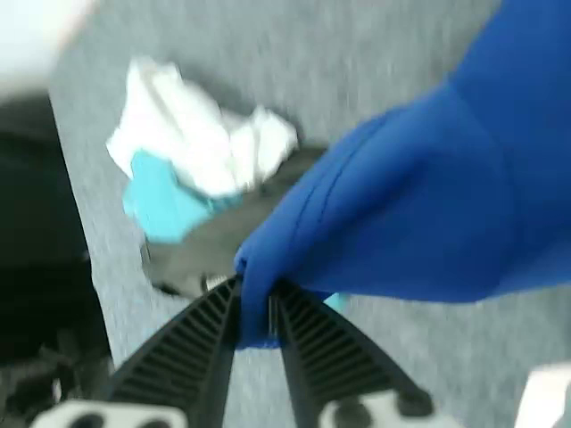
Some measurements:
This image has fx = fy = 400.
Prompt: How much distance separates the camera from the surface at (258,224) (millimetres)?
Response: 280

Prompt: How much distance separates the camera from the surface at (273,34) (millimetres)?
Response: 329

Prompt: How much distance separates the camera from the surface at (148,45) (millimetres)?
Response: 425

